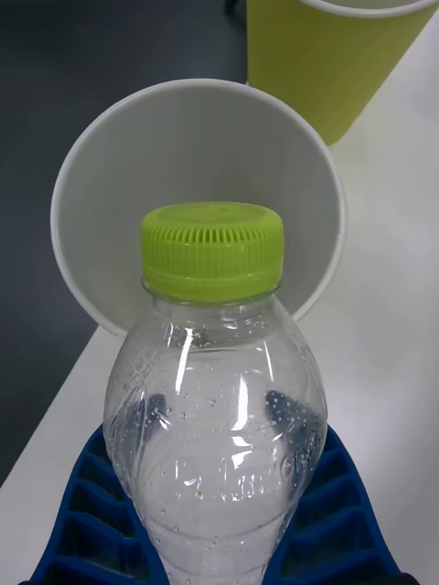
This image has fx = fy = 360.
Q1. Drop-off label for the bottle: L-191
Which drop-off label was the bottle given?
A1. L-191

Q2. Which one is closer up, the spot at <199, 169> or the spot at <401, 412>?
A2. The spot at <199, 169>.

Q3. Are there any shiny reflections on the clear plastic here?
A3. Yes, bright white highlights

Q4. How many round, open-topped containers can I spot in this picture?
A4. There are two open-topped containers.

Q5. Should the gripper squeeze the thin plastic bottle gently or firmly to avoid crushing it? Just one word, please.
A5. Gently

